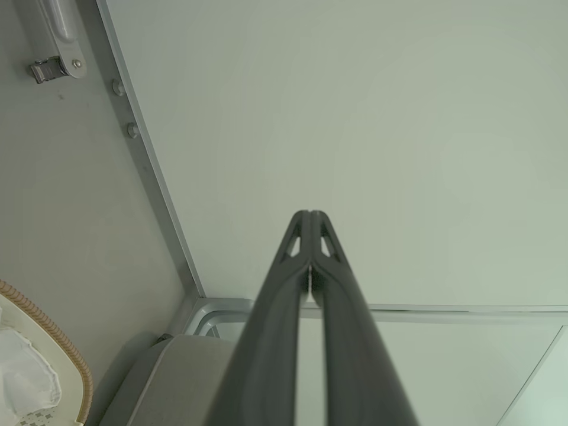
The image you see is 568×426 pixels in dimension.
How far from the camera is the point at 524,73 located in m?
0.47

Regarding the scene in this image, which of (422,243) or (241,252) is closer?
(422,243)

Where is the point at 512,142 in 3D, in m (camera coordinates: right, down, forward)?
(0.464, -0.142, 0.544)

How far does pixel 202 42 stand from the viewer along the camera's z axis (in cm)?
55.0

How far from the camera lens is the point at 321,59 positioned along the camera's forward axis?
53.2 cm

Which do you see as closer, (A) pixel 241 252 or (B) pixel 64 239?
(B) pixel 64 239

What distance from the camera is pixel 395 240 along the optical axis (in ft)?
2.42

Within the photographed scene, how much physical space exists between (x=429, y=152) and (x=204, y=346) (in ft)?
2.21

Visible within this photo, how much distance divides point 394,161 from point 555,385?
3.580ft

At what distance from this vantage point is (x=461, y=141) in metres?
0.56

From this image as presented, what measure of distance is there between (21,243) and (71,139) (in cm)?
21.4

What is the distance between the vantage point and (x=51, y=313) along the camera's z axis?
534 mm

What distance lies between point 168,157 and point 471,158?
685mm

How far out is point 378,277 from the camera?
0.82m

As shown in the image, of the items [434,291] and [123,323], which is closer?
[123,323]

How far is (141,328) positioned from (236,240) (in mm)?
338

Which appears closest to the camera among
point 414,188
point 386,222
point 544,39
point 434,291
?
point 544,39

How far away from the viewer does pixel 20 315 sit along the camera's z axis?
0.35 meters

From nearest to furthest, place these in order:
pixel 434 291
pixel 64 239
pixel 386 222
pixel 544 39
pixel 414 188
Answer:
pixel 544 39 < pixel 64 239 < pixel 414 188 < pixel 386 222 < pixel 434 291

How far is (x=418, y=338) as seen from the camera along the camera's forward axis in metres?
0.91

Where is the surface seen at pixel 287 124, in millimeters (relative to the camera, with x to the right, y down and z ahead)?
(10, -191, 615)

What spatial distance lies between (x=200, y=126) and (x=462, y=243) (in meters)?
0.70

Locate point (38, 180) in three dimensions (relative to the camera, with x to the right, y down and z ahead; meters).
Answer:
(-0.426, -0.057, 0.510)
